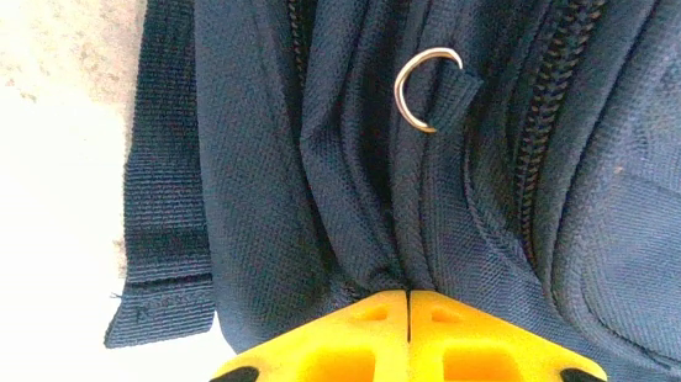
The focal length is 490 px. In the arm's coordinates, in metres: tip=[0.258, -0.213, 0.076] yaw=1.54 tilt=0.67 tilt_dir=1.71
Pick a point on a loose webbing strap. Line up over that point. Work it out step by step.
Loose webbing strap: pixel (160, 185)
Spot straight below the gripper: (357, 276)
Error right in the image ≈ -0.030 m
Error up in the image ≈ 0.016 m
Image right, in the arm's axes = (cos(yaw), sin(yaw)) = (cos(1.54), sin(1.54)) = (0.031, 1.000)
Image up, in the arm's axes = (-sin(yaw), cos(yaw)) = (-1.000, 0.031)
Move = error right × image right + error up × image up = -0.030 × (0.031, 1.000) + 0.016 × (-1.000, 0.031) = (-0.017, -0.030) m
New position = tip + move = (0.258, -0.213) + (-0.017, -0.030) = (0.241, -0.243) m
Distance to move = √((-0.017)² + (-0.030)²) = 0.034 m
Lined up to begin with (within 0.02 m)? 0.034 ≥ 0.02, so no
